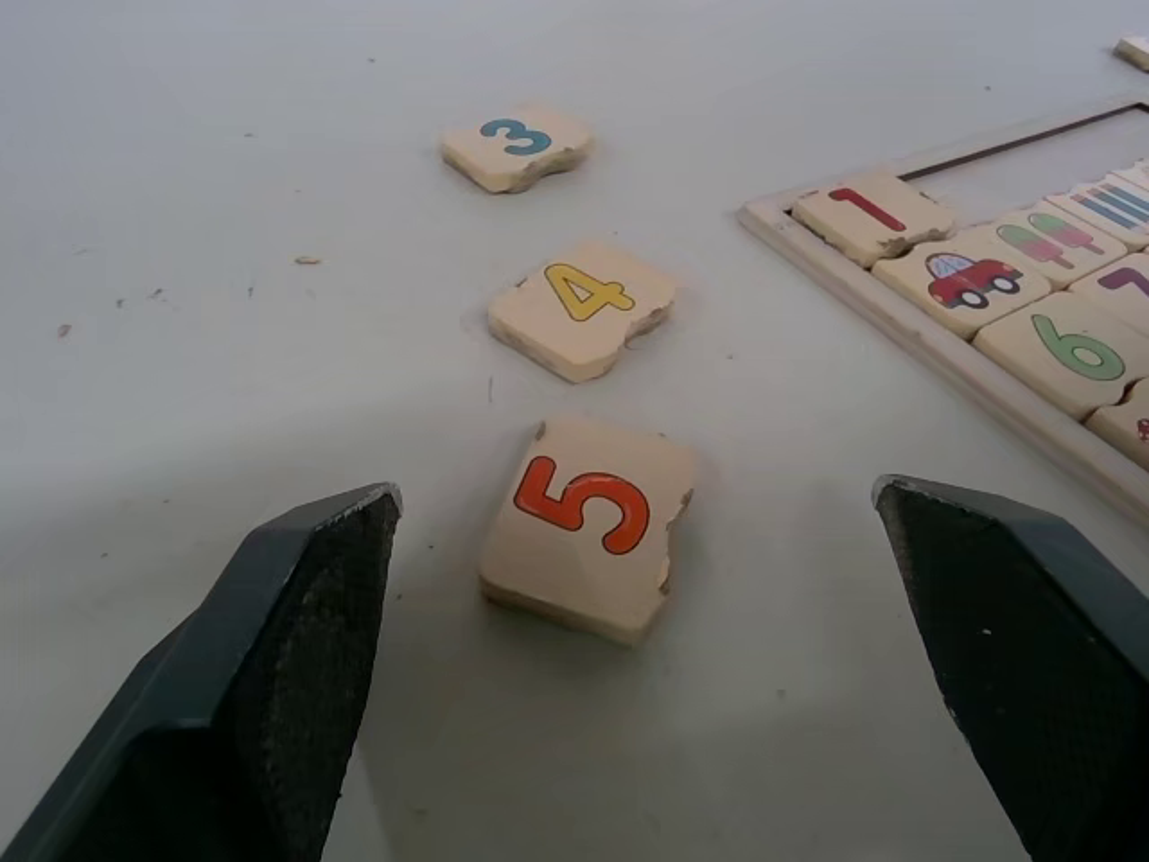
how wide the tile at pixel (577, 552) is? Tell me briefly.

2.6 centimeters or so.

checking depth order, the tile at pixel (577, 552) or the puzzle board nearer the camera? Tell me briefly.

The tile, by the look of it.

